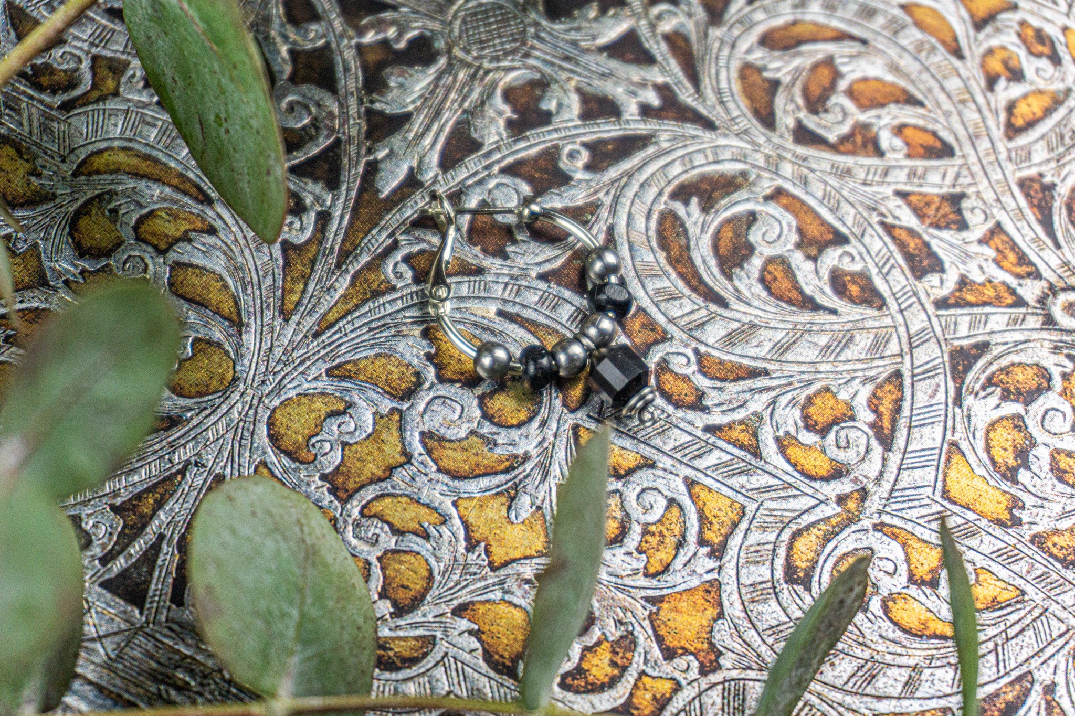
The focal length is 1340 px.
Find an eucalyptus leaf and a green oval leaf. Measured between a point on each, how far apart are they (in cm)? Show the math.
Eucalyptus leaf: at (569, 570), depth ≈ 16.9 cm
Green oval leaf: at (280, 592), depth ≈ 16.8 cm
Difference in the image plane ≈ 3.6 cm
Depth difference = 16.9 - 16.8 = 0.1 cm
Distance = √(difference in the image plane² + depth difference²) = √(3.6² + 0.1²) = 3.6 cm
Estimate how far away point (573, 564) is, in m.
0.17
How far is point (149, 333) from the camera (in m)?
0.15
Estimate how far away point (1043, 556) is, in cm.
24.8
